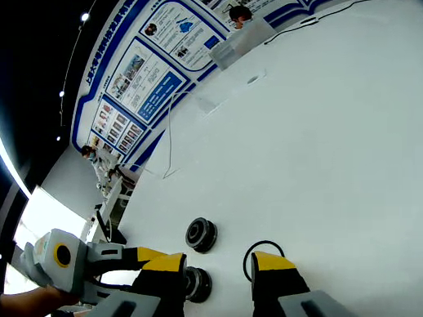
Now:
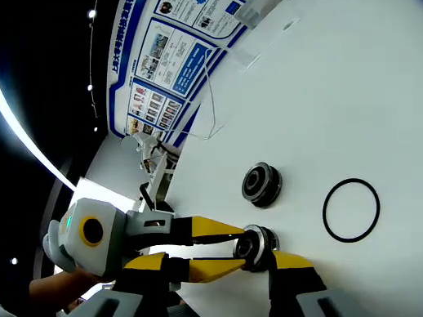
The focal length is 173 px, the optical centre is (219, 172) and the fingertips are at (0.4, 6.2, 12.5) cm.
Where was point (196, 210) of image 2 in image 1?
[145, 243]
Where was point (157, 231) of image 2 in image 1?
[111, 258]
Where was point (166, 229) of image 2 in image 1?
[119, 256]
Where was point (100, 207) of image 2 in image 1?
[69, 237]
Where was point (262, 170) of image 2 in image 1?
[201, 224]
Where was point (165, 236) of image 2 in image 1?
[118, 262]
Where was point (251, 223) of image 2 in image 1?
[190, 265]
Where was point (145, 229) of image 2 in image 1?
[102, 256]
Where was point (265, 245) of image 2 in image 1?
[199, 283]
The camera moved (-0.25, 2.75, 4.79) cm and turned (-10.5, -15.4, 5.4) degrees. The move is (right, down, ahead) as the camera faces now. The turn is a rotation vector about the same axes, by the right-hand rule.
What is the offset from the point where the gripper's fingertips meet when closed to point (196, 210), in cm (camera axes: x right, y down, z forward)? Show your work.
Match in image 1: (145, 243)
Lens distortion: too large to triangulate
Estimated depth ~ 34.0 cm
Right of the camera = (x - centre x) * depth / focal length = (196 - 219) * 34.0 / 173 = -4.5 cm
Down from the camera = (y - centre y) * depth / focal length = (210 - 172) * 34.0 / 173 = 7.5 cm
From the fingertips = (right, down, depth) - fingertips = (-4.5, 7.5, 34.0) - (0.4, 6.2, 12.5) = (-4.9, 1.3, 21.5) cm
Would closing now pinch that exact spot? no
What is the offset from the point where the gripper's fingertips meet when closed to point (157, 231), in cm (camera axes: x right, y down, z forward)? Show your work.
Match in image 1: (111, 258)
Lens distortion: too large to triangulate
Estimated depth ~ 15.4 cm
Right of the camera ~ -6.0 cm
Down from the camera ~ 5.7 cm
From the fingertips = (right, down, depth) - fingertips = (-6.0, 5.7, 15.4) - (0.4, 6.2, 12.5) = (-6.4, -0.5, 2.9) cm
Would closing now pinch that exact spot? no
